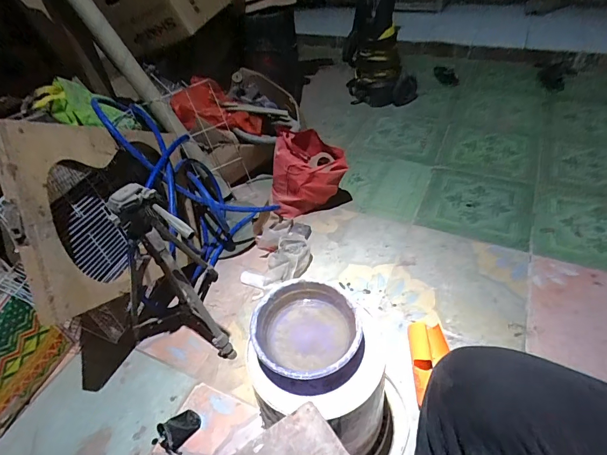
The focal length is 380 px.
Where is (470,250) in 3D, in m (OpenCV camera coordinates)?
(0.562, 0.077, 1.271)

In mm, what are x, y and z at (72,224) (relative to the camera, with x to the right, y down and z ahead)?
(-589, -9, 961)

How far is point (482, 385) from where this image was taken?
1.295 feet

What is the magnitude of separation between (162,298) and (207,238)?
0.28 metres

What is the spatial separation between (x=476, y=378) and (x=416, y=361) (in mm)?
621

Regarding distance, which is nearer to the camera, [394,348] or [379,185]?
[394,348]

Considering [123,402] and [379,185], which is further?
[379,185]

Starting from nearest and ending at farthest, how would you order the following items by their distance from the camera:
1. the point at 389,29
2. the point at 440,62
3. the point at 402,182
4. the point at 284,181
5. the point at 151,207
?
the point at 151,207, the point at 284,181, the point at 402,182, the point at 389,29, the point at 440,62

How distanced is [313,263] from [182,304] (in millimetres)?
446

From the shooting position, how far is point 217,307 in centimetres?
120.9

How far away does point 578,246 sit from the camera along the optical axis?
48.50 inches

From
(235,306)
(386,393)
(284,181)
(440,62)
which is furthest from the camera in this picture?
(440,62)

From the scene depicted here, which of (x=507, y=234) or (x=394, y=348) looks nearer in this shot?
(x=394, y=348)

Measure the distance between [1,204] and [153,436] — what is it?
2.121 feet

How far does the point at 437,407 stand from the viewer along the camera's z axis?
411mm

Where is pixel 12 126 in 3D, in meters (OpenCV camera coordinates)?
(-0.605, -0.210, 0.782)

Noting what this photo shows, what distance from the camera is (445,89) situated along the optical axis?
1998 mm

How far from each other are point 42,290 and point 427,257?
1.08 meters

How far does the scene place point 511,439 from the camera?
14.37 inches

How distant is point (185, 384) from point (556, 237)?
126.5 cm

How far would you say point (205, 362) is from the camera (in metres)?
1.07

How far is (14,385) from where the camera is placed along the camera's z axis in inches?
38.02

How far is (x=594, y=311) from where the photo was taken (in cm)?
106.9
